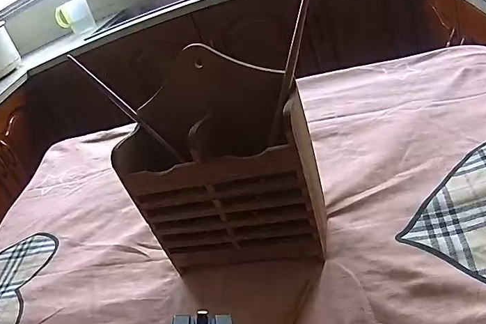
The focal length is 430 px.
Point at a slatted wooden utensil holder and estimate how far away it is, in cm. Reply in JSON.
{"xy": [239, 199], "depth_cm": 32.8}
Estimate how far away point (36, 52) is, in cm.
187.9
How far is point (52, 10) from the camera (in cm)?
190.3
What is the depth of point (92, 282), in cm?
43.5
